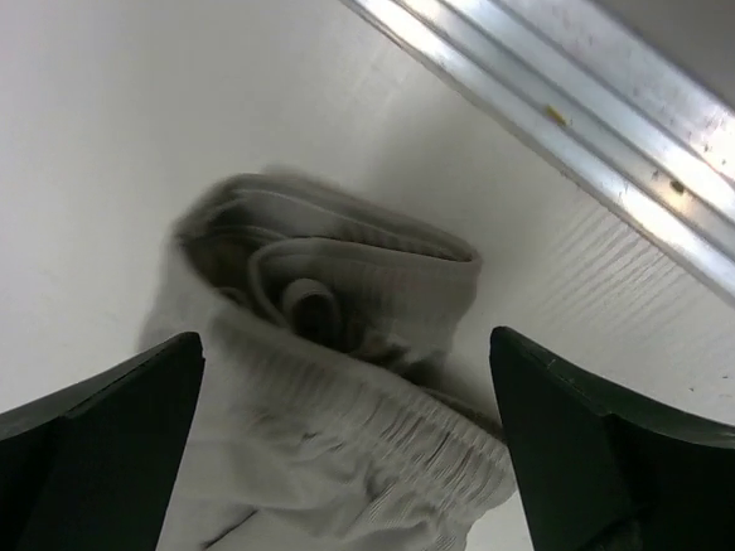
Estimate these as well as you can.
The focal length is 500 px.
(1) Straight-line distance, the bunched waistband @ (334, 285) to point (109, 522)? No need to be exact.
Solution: around 110 mm
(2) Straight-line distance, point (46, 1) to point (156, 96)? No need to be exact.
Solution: around 56 mm
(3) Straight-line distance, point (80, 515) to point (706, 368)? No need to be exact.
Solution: around 202 mm
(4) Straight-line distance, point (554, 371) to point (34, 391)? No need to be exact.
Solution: around 305 mm
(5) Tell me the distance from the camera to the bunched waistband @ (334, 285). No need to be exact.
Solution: around 188 mm
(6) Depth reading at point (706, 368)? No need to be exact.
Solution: around 184 mm
